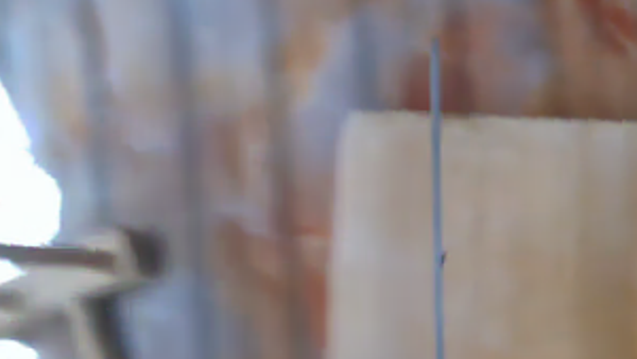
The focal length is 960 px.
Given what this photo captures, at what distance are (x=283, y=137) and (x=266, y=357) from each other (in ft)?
0.312

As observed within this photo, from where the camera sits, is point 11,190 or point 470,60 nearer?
point 470,60

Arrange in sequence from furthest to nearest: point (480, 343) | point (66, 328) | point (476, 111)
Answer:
point (66, 328)
point (476, 111)
point (480, 343)

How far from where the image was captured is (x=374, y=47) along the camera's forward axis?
41.8 cm

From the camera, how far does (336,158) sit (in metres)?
0.416

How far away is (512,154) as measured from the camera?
1.243 feet

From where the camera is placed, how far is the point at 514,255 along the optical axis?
37.3 cm

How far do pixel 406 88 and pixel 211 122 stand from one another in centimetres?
8.7

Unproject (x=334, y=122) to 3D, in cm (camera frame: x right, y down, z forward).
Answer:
(0.7, -2.5, 41.8)

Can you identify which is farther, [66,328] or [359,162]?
[66,328]

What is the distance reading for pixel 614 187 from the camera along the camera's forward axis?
14.47 inches

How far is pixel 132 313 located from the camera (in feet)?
1.403

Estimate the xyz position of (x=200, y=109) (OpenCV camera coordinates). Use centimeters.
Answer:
(-5.0, -3.0, 43.3)

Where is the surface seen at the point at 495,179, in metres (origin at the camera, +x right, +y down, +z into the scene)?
(0.071, 0.000, 0.379)

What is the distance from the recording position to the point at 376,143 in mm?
393

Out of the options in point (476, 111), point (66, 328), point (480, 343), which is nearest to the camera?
point (480, 343)

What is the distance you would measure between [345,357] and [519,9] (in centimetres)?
16.4

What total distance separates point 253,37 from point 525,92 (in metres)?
0.121

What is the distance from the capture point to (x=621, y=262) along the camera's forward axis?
1.190 feet

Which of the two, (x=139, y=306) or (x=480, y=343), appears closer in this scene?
(x=480, y=343)

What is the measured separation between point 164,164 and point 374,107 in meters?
0.096

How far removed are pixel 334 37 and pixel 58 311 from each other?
165 millimetres

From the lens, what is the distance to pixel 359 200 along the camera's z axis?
39.1 cm
